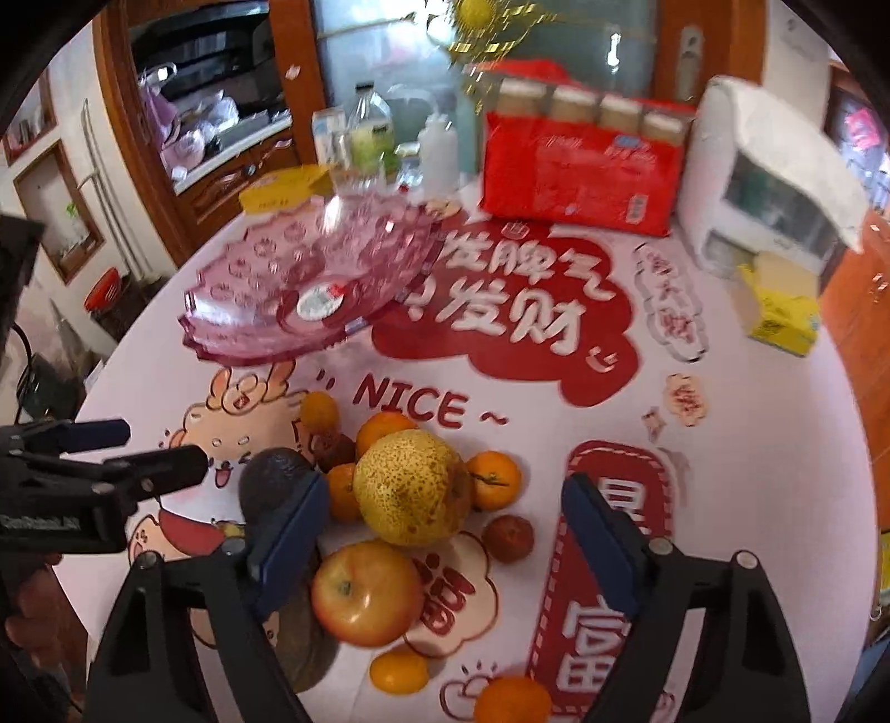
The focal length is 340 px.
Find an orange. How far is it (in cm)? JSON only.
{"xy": [495, 475], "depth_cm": 20.2}
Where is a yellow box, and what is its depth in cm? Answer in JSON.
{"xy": [282, 189], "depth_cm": 47.1}
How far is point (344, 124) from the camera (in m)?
0.495
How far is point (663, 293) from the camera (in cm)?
34.0
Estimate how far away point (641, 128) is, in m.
0.289
